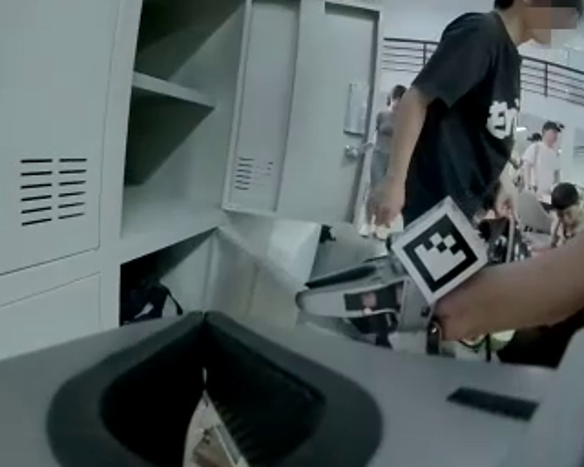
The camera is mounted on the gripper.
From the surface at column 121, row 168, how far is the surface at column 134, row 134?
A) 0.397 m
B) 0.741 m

A

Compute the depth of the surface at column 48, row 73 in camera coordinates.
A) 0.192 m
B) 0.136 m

B

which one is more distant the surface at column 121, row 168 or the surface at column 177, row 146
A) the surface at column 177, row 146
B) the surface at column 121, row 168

A

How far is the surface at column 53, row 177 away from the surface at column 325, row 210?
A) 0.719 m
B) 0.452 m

B

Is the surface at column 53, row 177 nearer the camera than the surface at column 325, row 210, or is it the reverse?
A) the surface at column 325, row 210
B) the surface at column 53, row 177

B

